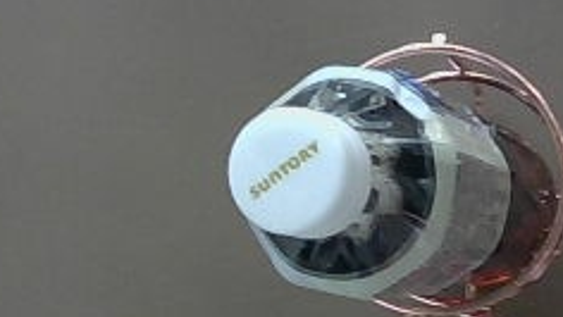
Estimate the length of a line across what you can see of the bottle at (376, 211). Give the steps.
Physical span ~ 6.2 cm
Edge pixels: (332, 292), (439, 98)
Span in the image = sqrt((439 - 332)**2 + (292 - 98)**2) = 222 px
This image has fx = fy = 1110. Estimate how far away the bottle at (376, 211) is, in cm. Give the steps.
Depth = focal length * physical span / span in the image = 1110 * 6.2 / 222 = 31.0 cm
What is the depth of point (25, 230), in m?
0.49
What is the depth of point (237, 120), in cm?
48.4
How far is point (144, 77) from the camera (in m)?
0.49
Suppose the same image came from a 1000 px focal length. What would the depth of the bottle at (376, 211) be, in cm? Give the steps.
Depth = focal length * physical span / span in the image = 1000 * 6.2 / 222 = 27.9 cm
